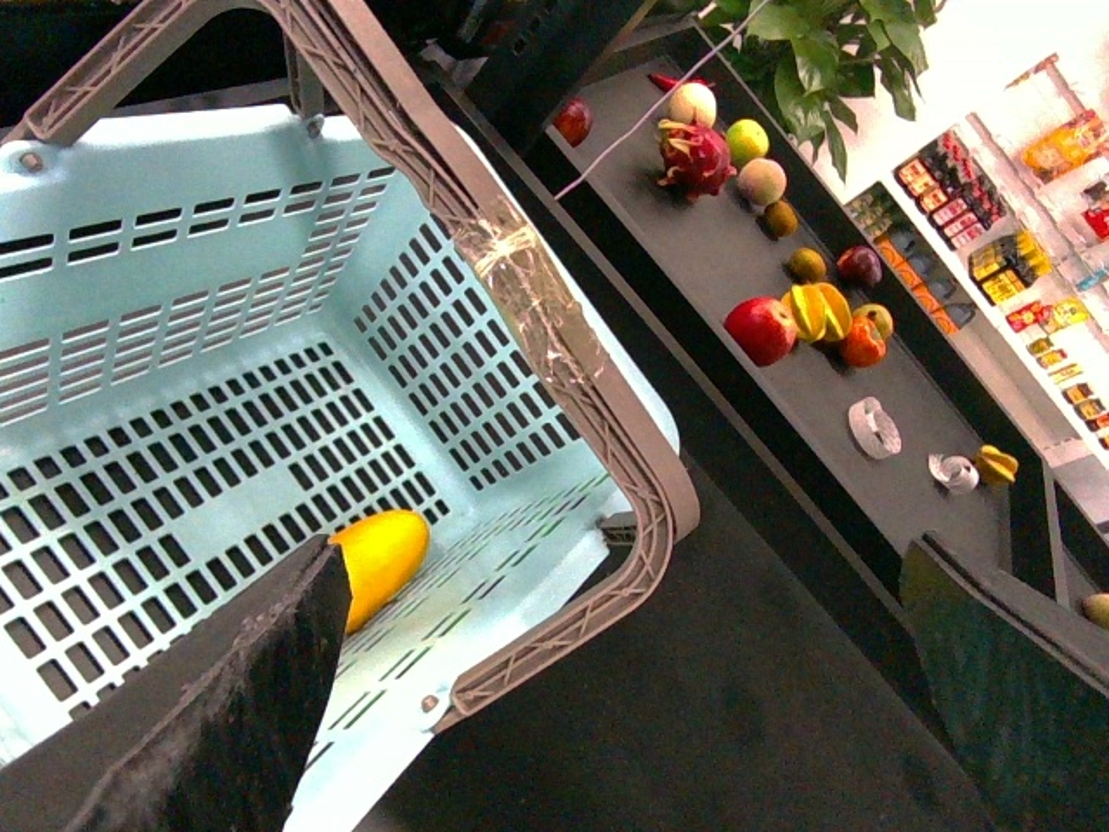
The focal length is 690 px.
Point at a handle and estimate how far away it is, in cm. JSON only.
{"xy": [337, 35], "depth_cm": 23.7}
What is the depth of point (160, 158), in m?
0.303
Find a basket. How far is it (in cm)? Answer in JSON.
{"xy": [260, 354], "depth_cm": 51.0}
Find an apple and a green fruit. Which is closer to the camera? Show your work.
Apple: at (759, 325), depth ≈ 94.3 cm
Green fruit: at (749, 143), depth ≈ 121.8 cm
Depths: 94.3 < 121.8
Closer to the camera: apple
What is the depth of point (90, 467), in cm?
40.9
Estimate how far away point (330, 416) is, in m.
0.526
